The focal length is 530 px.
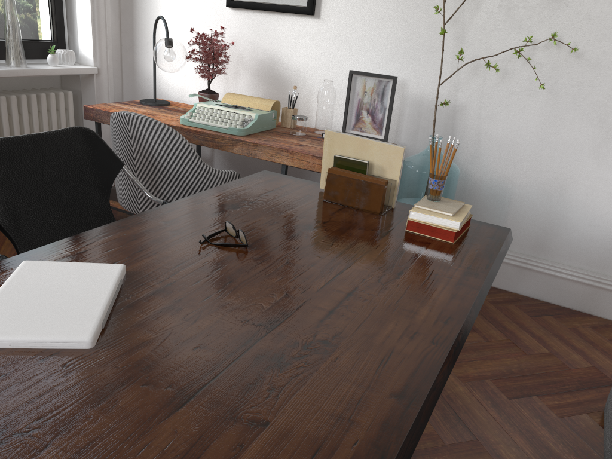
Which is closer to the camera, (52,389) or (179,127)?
(52,389)

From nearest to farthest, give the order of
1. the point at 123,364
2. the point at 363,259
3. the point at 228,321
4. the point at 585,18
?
the point at 123,364
the point at 228,321
the point at 363,259
the point at 585,18

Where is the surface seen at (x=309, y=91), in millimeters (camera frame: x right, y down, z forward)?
(21, -949, 3369)

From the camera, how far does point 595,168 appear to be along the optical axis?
275 centimetres

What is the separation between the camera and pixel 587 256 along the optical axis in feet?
9.49

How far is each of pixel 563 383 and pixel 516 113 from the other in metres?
1.42

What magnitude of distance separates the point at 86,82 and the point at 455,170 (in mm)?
2746

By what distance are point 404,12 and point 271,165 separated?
1.30m

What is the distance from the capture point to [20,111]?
11.6 ft

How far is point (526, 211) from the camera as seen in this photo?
9.75 ft

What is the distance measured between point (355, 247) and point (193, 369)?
2.35ft

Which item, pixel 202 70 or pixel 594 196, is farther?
pixel 202 70

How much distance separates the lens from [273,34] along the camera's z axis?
337 cm

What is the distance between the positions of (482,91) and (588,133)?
584 millimetres

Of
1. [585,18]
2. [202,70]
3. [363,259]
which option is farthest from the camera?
[202,70]

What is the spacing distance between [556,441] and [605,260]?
130 cm

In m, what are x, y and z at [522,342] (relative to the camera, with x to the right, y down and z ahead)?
(1.06, 0.49, 2.59)

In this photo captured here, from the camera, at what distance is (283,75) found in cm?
342

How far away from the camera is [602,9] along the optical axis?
254 centimetres

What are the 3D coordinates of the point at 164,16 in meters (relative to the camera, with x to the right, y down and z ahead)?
(-0.99, -1.57, 3.71)

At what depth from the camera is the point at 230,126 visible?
2865 mm

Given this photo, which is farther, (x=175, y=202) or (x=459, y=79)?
(x=459, y=79)

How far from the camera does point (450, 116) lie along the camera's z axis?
118 inches
